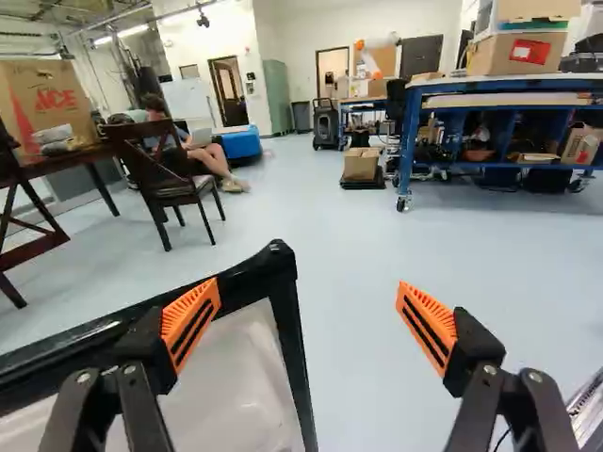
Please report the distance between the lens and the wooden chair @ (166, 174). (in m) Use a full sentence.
The distance from the camera to the wooden chair @ (166, 174) is 1.57 m.
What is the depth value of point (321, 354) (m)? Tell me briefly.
Point (321, 354) is at a depth of 0.96 m.
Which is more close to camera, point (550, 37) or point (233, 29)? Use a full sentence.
In the comparison between point (550, 37) and point (233, 29), the closer to the camera is point (550, 37).
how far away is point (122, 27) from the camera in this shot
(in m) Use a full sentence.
The estimated depth of point (122, 27) from the camera is 5.32 m.
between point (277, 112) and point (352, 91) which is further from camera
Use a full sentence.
In terms of distance to the camera, between point (277, 112) and point (352, 91) the larger belongs to point (277, 112).
